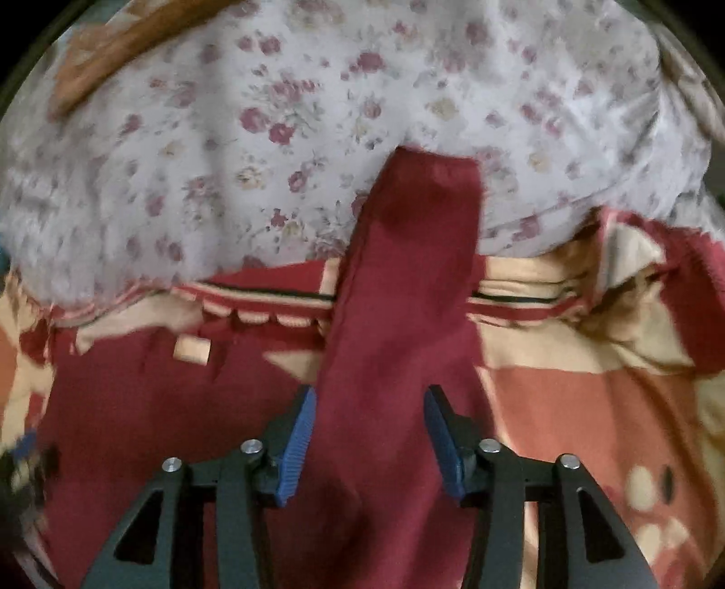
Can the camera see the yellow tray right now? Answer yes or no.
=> No
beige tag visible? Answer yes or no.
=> Yes
